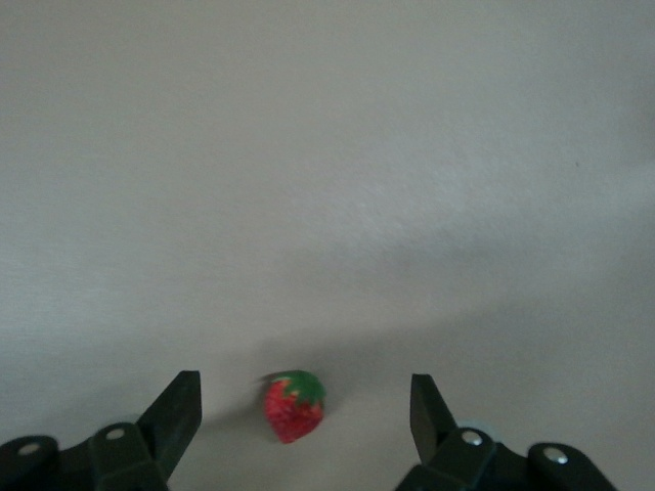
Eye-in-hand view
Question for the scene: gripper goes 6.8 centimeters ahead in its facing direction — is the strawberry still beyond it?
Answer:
No
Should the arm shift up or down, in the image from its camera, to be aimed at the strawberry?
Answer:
Shift down, then it points at the strawberry.
